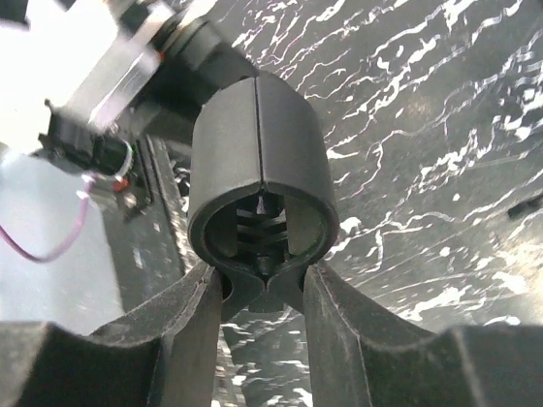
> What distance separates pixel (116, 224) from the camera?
roughly 59.0 cm
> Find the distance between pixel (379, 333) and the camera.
roughly 7.0 cm
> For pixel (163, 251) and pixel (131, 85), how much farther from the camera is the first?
roughly 35.9 cm
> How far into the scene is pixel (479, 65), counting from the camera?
roughly 34.9 cm
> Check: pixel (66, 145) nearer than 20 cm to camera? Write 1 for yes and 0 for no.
0
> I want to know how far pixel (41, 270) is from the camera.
roughly 68.5 cm
